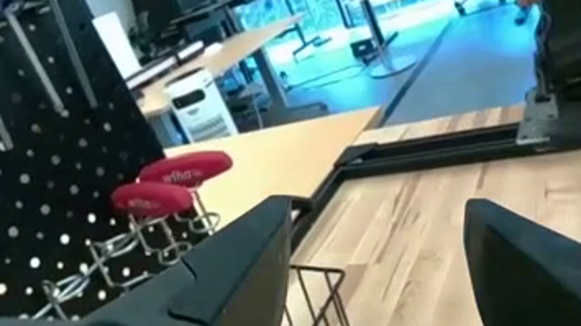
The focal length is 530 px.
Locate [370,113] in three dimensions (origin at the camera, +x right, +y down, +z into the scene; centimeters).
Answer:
(17.9, -11.1, 117.2)

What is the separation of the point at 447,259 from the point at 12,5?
1.560ft

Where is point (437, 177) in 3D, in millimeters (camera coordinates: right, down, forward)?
(213, 21, 756)

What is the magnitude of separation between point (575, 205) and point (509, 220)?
1.828 ft

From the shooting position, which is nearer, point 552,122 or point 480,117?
point 552,122

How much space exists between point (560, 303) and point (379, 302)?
1.718 ft

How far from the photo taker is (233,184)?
110.9cm

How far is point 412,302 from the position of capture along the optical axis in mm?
550

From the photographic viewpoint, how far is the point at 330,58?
4682 millimetres

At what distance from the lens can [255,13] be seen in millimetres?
4455

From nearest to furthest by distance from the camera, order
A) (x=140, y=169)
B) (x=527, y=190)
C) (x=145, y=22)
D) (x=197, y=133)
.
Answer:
(x=140, y=169), (x=527, y=190), (x=197, y=133), (x=145, y=22)

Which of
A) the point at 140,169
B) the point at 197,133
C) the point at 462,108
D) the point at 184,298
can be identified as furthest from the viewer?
the point at 462,108

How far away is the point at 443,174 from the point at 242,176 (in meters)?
0.49

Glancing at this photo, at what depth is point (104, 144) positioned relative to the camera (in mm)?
430

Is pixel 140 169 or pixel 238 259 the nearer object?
pixel 238 259

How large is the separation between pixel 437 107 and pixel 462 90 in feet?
0.73

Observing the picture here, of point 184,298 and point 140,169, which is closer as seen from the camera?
point 184,298

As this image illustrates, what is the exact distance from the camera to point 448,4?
4344 mm

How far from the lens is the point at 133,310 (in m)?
0.07

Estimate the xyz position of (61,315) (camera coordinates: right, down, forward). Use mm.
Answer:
(-157, 105, 384)

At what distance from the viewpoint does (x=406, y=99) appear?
133.86 inches

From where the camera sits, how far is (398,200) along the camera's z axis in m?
0.75

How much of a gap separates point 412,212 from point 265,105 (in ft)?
11.91
